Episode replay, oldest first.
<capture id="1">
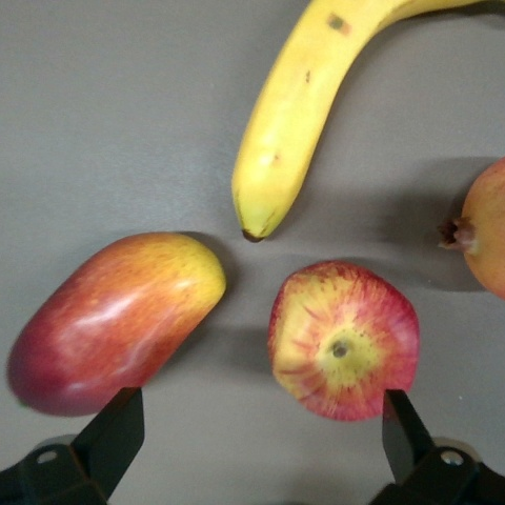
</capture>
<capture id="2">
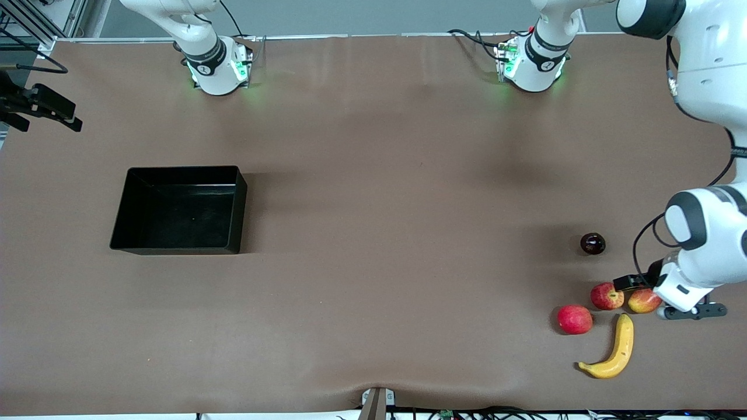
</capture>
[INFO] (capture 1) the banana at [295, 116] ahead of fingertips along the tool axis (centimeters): 3.7
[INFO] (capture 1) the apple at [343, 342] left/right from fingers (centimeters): right by 3.4
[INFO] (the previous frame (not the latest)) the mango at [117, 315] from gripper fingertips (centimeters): 7.8
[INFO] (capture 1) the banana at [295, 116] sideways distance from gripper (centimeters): right by 1.3
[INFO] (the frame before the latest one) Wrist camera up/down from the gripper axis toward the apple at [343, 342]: up
